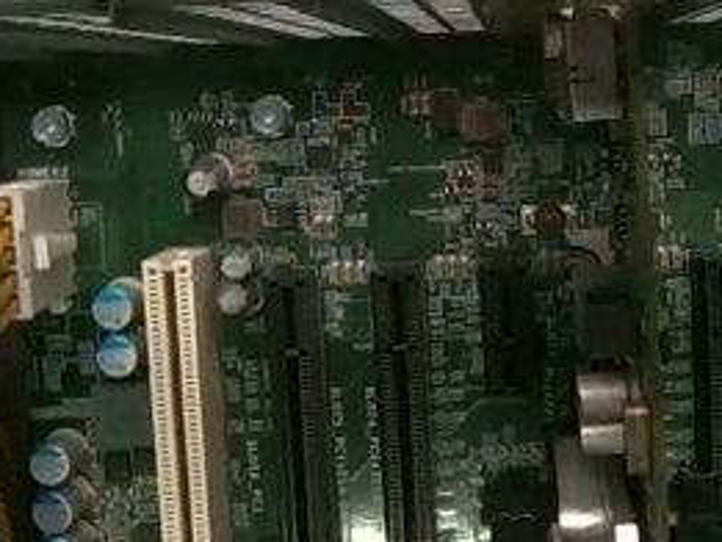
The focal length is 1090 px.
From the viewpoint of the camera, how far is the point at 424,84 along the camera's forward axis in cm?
20.8

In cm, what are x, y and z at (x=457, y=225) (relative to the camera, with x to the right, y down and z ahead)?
(1.9, -0.9, 21.1)

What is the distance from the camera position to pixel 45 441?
226mm

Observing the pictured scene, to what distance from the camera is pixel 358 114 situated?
0.691 ft

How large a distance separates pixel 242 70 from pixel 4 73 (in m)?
0.04

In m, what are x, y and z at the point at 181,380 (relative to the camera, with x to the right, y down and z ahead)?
(-0.032, 0.020, 0.211)

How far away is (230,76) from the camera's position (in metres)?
0.21

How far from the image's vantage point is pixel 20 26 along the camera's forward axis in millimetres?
137

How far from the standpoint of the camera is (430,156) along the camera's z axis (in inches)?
8.27

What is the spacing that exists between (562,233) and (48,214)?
9.5 centimetres

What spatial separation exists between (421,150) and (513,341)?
4.1 centimetres

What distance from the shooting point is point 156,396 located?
211mm

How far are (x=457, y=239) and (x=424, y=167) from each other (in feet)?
0.05

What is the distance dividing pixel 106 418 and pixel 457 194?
8.0 cm

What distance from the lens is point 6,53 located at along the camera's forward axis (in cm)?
18.2

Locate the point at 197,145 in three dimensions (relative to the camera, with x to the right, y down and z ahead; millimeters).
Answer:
(-31, -25, 216)

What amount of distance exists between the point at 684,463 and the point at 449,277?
2.30 inches

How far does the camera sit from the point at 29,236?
0.660 ft
